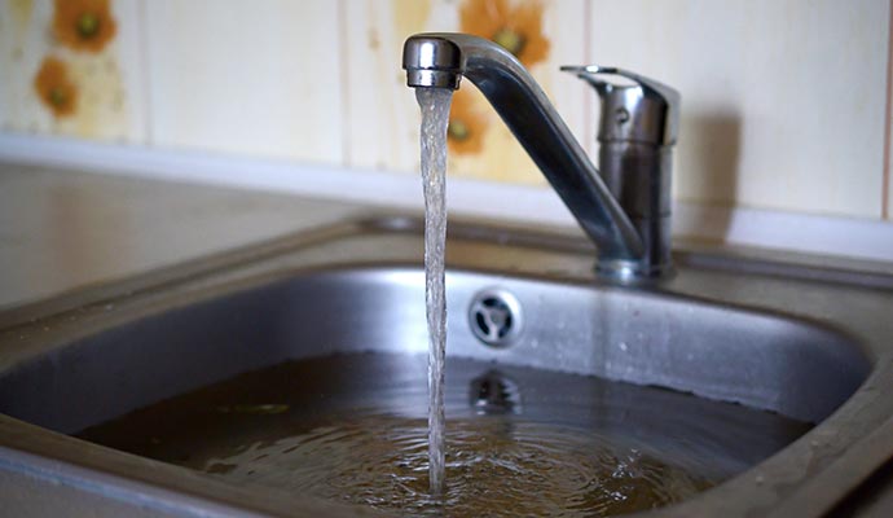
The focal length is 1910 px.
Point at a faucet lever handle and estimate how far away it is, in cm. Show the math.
Position in the image: (633, 105)
Endpoints: (562, 66), (677, 132)
Span in pixels = √((677 − 562)² + (132 − 66)²) = 133 px
True span ≈ 7.5 cm
Distance from the camera = focal length × true span ÷ span in pixels = 1910 × 7.5 ÷ 133 = 107.7 cm
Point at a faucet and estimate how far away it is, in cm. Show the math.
Position in the image: (561, 156)
Endpoints: (418, 34), (669, 223)
Span in pixels = √((669 − 418)² + (223 − 34)²) = 314 px
True span ≈ 17.7 cm
Distance from the camera = focal length × true span ÷ span in pixels = 1910 × 17.7 ÷ 314 = 107.7 cm
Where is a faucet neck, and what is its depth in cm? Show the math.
Position in the image: (533, 137)
Endpoints: (438, 34), (658, 272)
Span in pixels = √((658 − 438)² + (272 − 34)²) = 324 px
True span ≈ 17.3 cm
Distance from the camera = focal length × true span ÷ span in pixels = 1910 × 17.3 ÷ 324 = 102.0 cm
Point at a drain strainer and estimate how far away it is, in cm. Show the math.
Position in the image: (495, 317)
Endpoints: (485, 290), (504, 346)
Span in pixels = √((504 − 485)² + (346 − 290)²) = 59 px
True span ≈ 3.5 cm
Distance from the camera = focal length × true span ÷ span in pixels = 1910 × 3.5 ÷ 59 = 113.3 cm
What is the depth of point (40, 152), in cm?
155.2
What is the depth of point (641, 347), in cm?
109.3
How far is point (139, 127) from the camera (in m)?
1.487
